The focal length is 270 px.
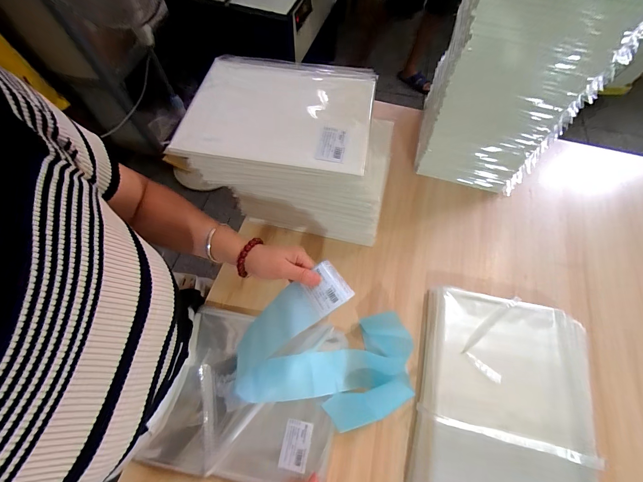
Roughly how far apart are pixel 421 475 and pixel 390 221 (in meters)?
0.428

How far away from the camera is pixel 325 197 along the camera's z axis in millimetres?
465

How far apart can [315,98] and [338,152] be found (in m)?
0.112

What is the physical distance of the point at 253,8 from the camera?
115.3cm

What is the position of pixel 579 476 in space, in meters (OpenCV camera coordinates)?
(0.357, 0.326, 0.380)

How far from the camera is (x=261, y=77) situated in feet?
1.435

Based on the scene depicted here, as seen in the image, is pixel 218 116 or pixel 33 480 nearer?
pixel 33 480

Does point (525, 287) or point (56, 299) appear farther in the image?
point (525, 287)

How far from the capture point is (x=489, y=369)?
442 mm

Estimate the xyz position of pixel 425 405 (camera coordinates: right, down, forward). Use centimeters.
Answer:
(15.9, 25.2, 42.1)

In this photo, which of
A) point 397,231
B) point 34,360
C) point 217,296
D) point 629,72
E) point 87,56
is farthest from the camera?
point 629,72

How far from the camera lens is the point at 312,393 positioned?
421mm

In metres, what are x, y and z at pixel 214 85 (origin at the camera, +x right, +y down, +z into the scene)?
(-0.168, -0.246, 0.434)

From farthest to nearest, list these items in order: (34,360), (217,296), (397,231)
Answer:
(397,231) → (217,296) → (34,360)

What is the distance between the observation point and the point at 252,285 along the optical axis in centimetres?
56.3

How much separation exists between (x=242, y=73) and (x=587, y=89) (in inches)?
20.43

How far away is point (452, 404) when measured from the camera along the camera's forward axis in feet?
1.371

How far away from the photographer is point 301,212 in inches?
20.43

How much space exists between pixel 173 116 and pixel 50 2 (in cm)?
75.3

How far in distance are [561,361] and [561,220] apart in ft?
1.014

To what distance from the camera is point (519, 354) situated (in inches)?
17.75

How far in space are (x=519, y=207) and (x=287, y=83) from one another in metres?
0.546
